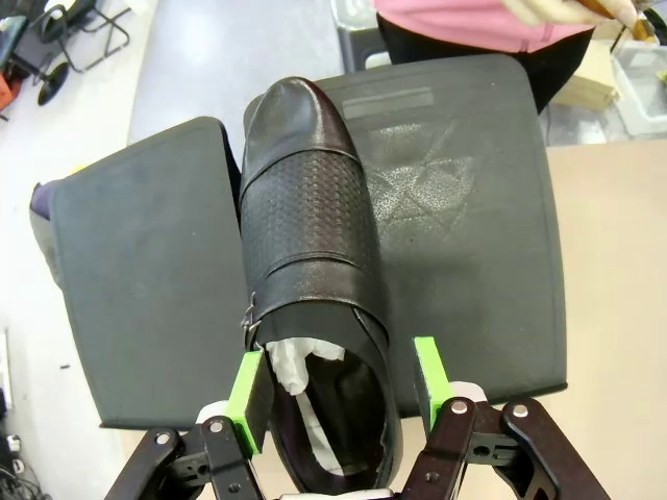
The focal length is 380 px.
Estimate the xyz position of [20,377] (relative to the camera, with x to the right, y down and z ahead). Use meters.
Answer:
(-1.860, 0.715, 1.580)

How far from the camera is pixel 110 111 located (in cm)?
172.4

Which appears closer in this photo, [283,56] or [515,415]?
[515,415]

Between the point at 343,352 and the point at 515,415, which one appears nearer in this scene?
the point at 515,415

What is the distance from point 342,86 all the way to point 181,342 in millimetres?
234

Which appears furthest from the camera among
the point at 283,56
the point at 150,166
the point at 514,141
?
the point at 283,56

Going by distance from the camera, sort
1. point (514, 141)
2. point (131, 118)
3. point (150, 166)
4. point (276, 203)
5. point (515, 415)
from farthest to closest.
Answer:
point (131, 118) → point (150, 166) → point (514, 141) → point (276, 203) → point (515, 415)

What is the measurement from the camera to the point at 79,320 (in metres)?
0.306

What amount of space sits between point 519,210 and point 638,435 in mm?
274

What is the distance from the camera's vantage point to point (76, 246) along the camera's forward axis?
0.299 metres

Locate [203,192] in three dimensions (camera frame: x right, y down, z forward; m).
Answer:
(-0.100, -0.049, 0.273)

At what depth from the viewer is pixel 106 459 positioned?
1355mm

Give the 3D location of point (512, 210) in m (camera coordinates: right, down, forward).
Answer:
(0.120, -0.031, 0.237)

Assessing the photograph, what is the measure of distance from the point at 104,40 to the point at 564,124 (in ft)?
8.855

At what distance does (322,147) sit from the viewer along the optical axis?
21.7 cm

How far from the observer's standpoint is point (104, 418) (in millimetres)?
310

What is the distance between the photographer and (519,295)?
0.240m

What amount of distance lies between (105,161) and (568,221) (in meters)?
0.431

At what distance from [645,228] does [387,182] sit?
0.931ft

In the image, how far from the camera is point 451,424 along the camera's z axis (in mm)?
88

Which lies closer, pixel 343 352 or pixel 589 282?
pixel 343 352

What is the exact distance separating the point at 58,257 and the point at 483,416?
381 millimetres

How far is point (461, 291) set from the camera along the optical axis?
0.247m
